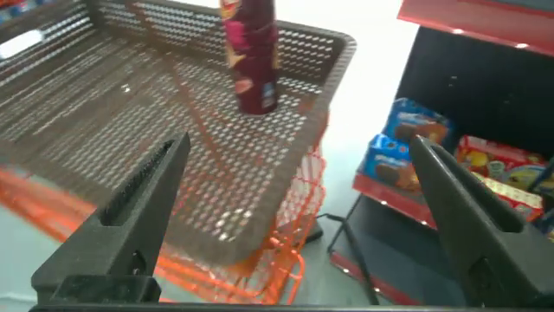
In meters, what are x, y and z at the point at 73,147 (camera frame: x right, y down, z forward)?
(-0.283, -0.017, 0.390)

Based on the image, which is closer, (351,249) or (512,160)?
(512,160)

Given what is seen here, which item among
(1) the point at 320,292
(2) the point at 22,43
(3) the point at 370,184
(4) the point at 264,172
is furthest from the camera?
(1) the point at 320,292

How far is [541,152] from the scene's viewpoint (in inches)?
22.22

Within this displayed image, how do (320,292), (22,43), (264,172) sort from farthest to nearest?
(320,292)
(22,43)
(264,172)

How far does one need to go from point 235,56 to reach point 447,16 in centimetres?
27.2

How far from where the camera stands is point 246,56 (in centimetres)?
33.9

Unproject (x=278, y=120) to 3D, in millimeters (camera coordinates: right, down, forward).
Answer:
(3, -55, 402)

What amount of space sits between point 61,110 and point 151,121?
0.15 metres

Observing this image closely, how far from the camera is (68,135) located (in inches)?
15.88

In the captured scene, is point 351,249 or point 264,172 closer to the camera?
point 264,172

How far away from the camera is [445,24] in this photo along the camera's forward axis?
1.161 feet

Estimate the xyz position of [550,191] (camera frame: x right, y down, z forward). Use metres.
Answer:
(0.583, 0.068, 0.594)

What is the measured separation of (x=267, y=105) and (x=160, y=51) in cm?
26.9

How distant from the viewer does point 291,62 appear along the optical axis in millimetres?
448

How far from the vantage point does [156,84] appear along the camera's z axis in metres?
0.47

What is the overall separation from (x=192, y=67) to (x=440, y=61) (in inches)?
20.96

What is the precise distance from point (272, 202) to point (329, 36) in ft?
0.89

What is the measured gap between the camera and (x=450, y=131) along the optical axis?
63.9 centimetres

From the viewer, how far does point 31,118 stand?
42.5cm

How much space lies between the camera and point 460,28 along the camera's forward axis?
347mm

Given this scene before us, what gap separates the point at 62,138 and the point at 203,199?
0.24 metres

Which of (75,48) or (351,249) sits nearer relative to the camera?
(75,48)
